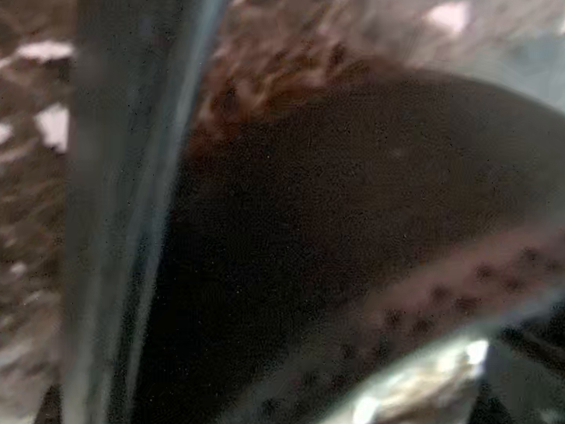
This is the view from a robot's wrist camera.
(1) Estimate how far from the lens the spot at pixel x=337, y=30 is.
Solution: Approximately 8.3 cm.
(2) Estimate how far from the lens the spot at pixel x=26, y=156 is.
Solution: Approximately 6.7 cm.
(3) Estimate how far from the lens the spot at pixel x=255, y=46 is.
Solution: Approximately 7.7 cm.
